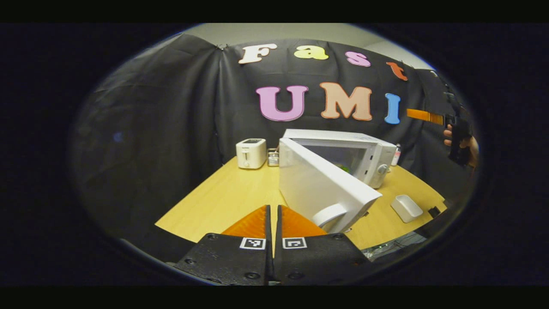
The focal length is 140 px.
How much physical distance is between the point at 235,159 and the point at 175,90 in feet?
2.077

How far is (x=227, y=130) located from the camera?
33.74 inches

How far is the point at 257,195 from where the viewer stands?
19.44 inches

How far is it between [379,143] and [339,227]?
1.327 feet

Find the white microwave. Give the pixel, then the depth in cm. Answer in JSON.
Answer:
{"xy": [369, 148], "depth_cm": 41.2}

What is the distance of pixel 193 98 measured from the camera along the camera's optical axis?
0.642 m

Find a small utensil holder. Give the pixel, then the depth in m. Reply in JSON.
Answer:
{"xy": [272, 156], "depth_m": 0.780}

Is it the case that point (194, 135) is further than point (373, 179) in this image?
Yes

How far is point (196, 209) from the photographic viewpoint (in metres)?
0.387

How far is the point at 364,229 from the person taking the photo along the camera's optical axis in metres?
0.281

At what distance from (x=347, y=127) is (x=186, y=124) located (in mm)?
979

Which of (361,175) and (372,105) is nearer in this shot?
(361,175)

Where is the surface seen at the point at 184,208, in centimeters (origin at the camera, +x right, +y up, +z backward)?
(-32.5, -21.0, -38.2)

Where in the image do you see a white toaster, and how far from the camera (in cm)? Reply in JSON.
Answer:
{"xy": [251, 152], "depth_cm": 68.7}

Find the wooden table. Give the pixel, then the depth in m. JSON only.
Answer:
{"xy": [223, 197], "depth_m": 0.475}

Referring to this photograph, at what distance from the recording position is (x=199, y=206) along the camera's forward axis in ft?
1.335

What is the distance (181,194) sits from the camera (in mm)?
661

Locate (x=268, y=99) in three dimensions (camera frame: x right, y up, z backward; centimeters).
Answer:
(-4.0, 40.1, -77.2)

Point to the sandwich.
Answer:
(342, 166)

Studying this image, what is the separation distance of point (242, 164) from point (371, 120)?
0.882 m

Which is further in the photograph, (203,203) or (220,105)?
(220,105)

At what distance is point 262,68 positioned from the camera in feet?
2.242
